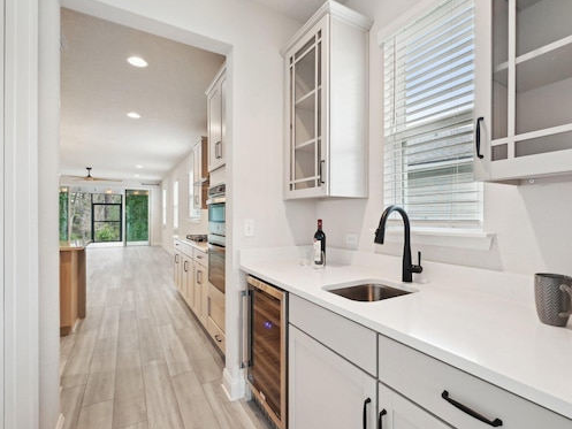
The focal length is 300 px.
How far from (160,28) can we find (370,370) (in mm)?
2239

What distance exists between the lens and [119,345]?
119 inches

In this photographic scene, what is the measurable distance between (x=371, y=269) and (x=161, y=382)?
1807 mm

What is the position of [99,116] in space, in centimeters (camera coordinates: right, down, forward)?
(-273, -144, 478)

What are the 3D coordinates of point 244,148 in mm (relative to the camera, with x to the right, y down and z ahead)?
(-278, -456, 2155)

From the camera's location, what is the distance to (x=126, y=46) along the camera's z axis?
283 cm

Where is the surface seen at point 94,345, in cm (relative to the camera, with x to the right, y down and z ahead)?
(-182, 127, 303)

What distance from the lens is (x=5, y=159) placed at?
56.6 inches

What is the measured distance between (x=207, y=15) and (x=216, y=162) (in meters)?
1.06

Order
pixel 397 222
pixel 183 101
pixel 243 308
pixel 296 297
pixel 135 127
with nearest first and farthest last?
pixel 296 297
pixel 397 222
pixel 243 308
pixel 183 101
pixel 135 127

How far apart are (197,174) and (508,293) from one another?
14.7ft

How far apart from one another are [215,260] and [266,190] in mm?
885

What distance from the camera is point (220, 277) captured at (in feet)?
8.43

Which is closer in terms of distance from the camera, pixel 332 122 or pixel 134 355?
pixel 332 122

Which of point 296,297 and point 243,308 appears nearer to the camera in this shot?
point 296,297

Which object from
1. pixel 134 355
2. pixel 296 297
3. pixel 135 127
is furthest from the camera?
pixel 135 127

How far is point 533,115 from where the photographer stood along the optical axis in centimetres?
97

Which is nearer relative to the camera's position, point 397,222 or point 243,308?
point 397,222

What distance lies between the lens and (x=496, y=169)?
98cm

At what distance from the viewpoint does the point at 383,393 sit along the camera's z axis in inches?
35.8

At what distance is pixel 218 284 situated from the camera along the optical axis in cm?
265

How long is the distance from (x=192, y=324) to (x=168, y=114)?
9.72ft

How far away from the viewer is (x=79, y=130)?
5.53 meters
